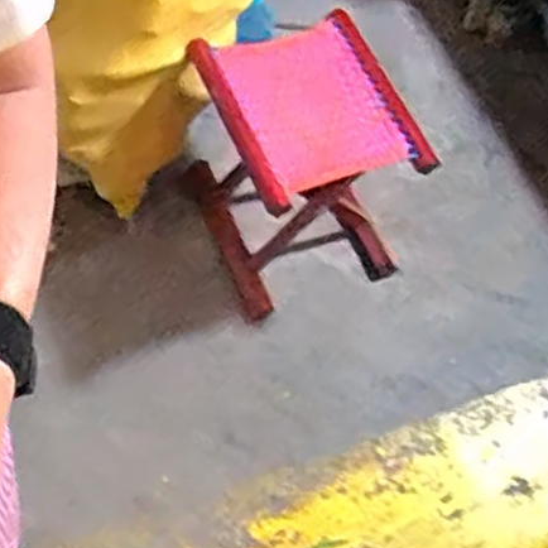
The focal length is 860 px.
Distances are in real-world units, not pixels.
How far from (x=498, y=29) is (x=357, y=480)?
893 mm

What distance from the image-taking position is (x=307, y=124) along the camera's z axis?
48.33 inches

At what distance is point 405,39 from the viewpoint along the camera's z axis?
163.6 cm

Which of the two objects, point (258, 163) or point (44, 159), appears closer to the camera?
point (44, 159)

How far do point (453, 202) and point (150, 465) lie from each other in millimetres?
655

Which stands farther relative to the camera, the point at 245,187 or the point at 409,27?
the point at 409,27

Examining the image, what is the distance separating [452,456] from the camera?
1.261 metres

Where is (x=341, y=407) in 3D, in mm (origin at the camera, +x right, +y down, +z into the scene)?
(102, 203, 1313)

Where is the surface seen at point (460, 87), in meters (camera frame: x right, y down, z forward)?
(0.351, -0.352, 1.620)

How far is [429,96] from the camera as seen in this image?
1.602m

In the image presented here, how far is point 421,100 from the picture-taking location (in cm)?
161.1

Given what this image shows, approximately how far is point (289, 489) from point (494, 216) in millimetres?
575

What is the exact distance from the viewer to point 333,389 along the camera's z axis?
1.332 metres

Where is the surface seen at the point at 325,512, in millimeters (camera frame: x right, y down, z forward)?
(71, 334, 1214)

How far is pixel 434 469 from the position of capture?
1243mm

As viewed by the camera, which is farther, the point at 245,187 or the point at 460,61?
the point at 460,61

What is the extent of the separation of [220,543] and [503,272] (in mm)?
610

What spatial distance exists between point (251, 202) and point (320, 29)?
0.976 ft

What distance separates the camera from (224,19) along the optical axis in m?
1.224

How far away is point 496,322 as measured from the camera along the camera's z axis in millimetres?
1346

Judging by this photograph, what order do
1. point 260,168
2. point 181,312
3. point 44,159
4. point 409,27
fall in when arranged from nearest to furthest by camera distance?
point 44,159, point 260,168, point 181,312, point 409,27

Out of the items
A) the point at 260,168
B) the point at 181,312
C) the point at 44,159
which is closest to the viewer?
the point at 44,159

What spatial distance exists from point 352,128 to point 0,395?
95.2 centimetres
